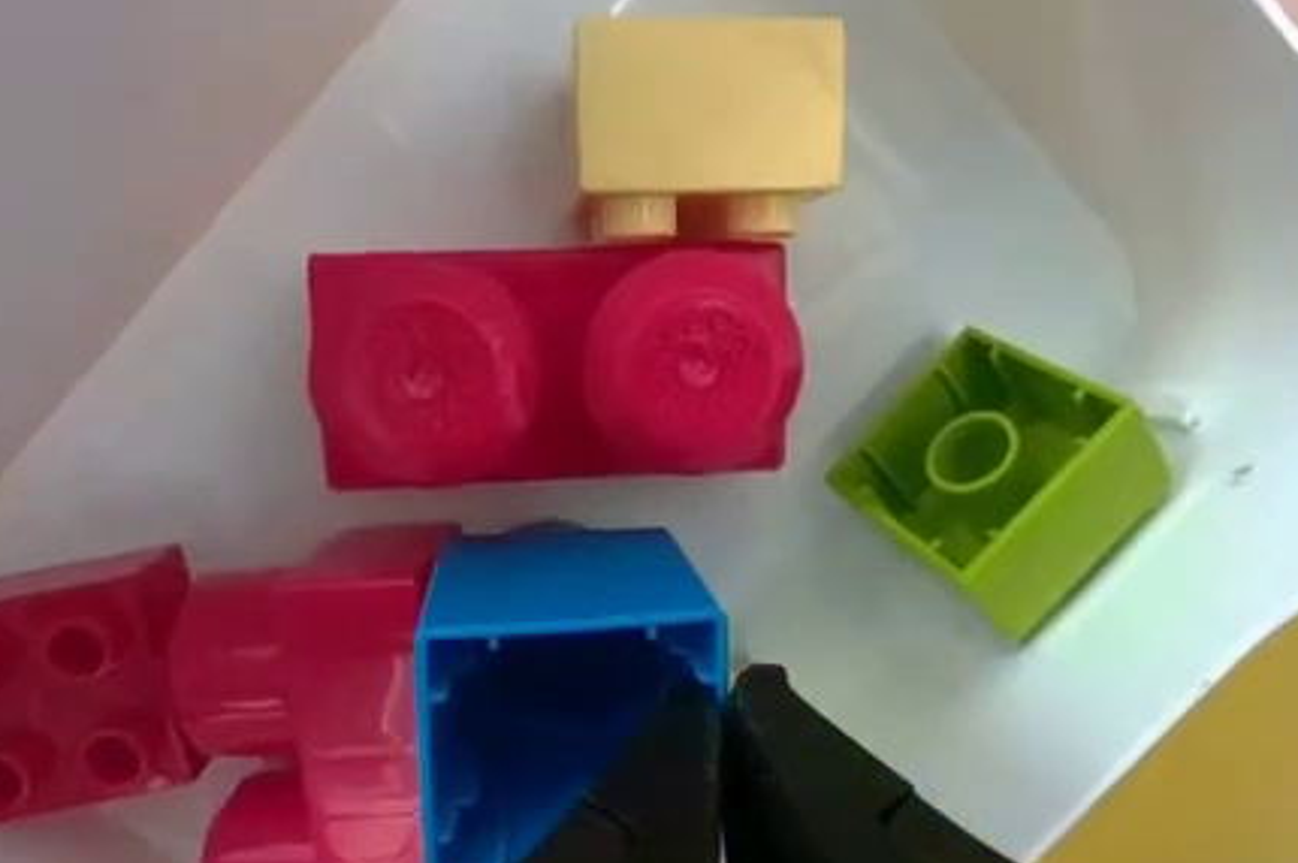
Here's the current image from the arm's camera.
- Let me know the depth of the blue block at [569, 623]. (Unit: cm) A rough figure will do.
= 10
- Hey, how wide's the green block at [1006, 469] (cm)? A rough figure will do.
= 4
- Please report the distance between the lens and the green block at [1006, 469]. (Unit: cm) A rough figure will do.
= 13
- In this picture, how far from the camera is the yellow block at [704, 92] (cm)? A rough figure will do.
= 11
